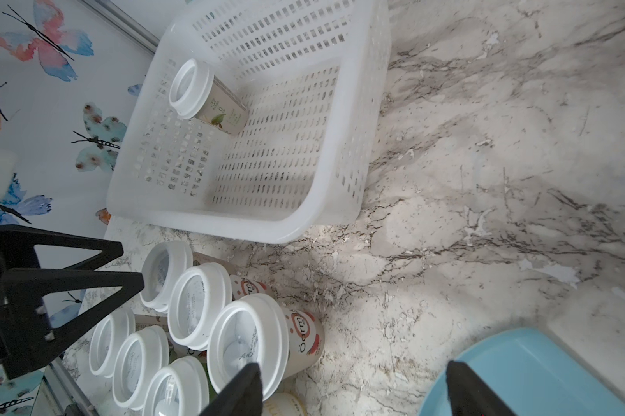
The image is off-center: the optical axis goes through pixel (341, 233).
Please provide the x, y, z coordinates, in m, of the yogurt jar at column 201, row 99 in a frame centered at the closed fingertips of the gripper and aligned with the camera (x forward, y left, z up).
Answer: (0.228, 0.181, 0.202)
